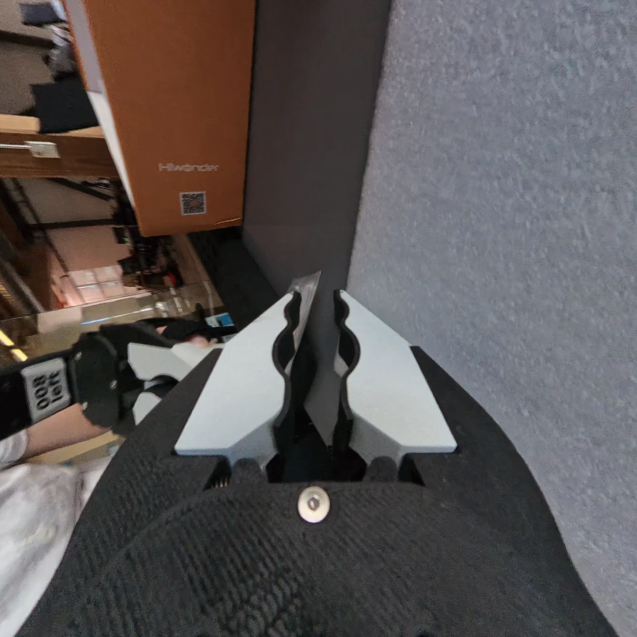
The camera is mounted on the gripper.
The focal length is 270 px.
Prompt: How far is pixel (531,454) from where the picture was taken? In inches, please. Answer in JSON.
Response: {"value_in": 3.6}

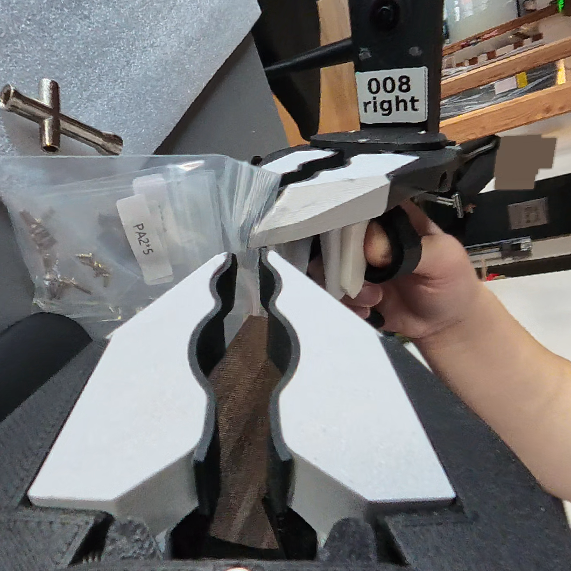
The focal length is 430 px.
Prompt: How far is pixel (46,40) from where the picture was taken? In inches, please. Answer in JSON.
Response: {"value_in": 6.4}

